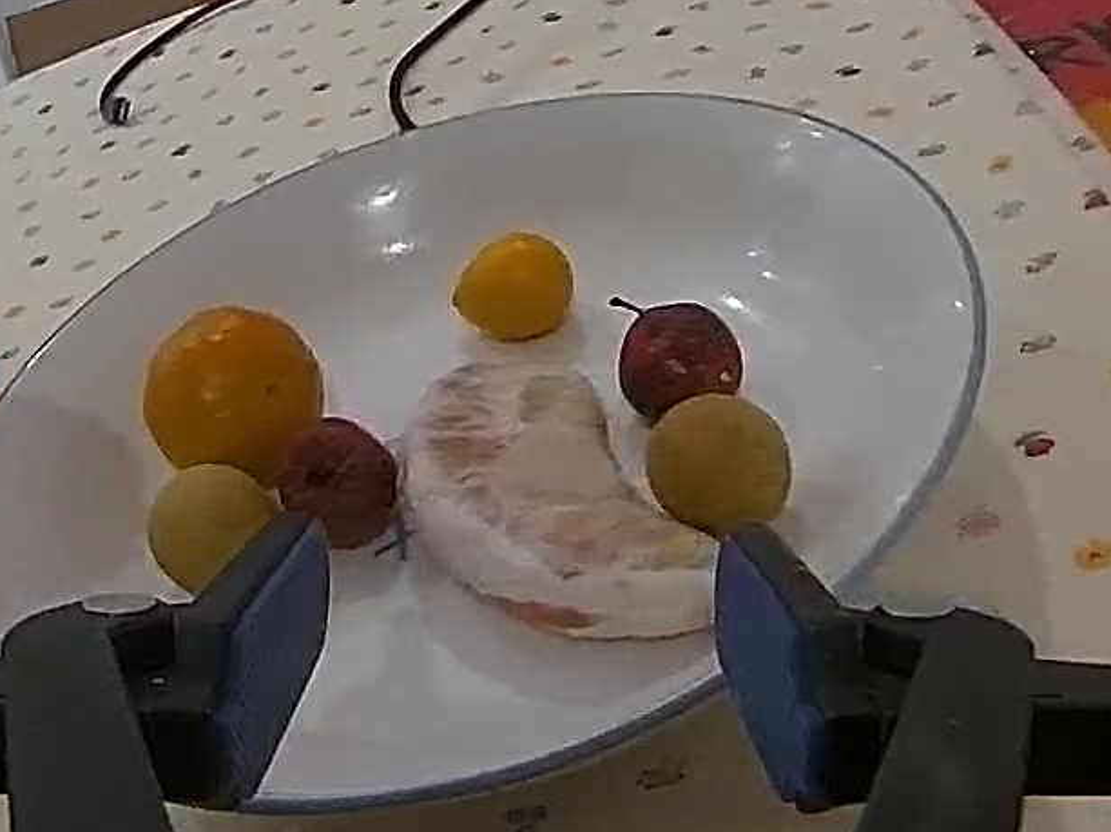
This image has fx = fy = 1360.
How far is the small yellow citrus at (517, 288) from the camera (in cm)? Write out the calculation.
Physical size ≈ 2.7 cm
Edge pixels: (455, 288), (573, 288)
Size in pixels = 573 − 455 = 118 px
Depth = focal length × physical size / size in pixels = 1360 × 2.7 / 118 = 31.1 cm
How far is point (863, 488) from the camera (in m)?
0.214
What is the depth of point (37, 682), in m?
0.083
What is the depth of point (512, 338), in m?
0.309
